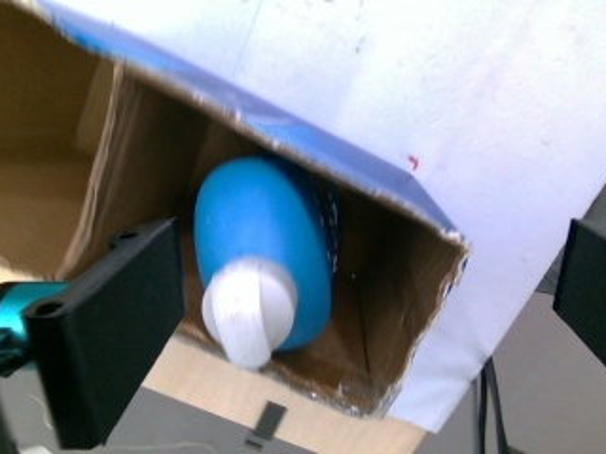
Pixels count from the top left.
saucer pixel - can't see any saucer
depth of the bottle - 15.4 cm
